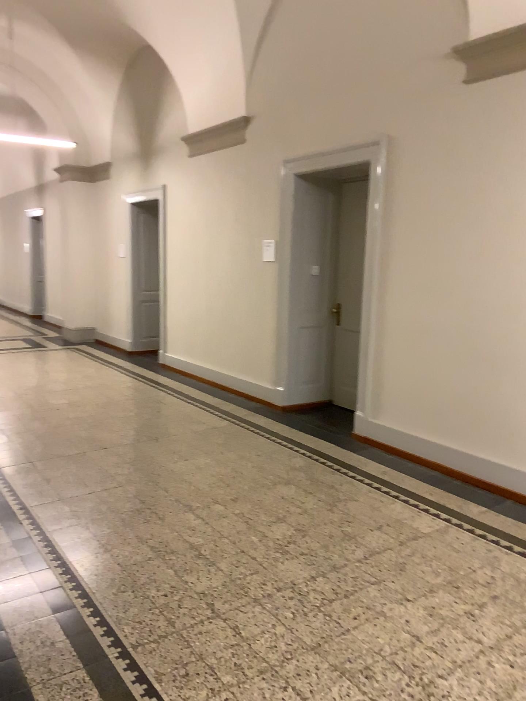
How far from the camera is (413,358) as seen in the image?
4562 millimetres

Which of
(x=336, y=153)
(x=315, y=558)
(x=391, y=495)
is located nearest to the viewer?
(x=315, y=558)

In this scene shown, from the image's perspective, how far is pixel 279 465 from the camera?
439 cm

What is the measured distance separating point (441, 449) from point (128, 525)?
2344mm

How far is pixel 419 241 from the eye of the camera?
4.46 metres

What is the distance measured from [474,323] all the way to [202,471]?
2208mm

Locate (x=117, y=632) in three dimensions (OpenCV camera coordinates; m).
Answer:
(-0.60, 1.20, 2.41)

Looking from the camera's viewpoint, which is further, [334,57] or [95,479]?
[334,57]

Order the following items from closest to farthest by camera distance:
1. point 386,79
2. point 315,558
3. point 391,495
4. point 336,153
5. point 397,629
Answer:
point 397,629, point 315,558, point 391,495, point 386,79, point 336,153

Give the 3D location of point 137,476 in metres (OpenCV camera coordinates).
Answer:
(-0.88, 0.95, 4.11)

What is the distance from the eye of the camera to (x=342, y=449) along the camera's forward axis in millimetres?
4793

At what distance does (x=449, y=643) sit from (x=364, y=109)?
3963mm

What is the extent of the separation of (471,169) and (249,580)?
3049mm

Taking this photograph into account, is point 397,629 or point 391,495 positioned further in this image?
point 391,495

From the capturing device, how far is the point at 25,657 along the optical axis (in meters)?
2.23

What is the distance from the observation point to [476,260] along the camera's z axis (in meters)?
4.03

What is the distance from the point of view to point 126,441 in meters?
4.89

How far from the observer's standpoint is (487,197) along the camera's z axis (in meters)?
3.93

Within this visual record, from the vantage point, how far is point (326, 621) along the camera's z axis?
2.53 m

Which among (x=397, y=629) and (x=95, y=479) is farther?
(x=95, y=479)

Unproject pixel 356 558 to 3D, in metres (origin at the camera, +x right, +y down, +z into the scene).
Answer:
(0.50, 1.14, 3.06)

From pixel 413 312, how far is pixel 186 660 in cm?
310

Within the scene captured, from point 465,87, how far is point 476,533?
117 inches
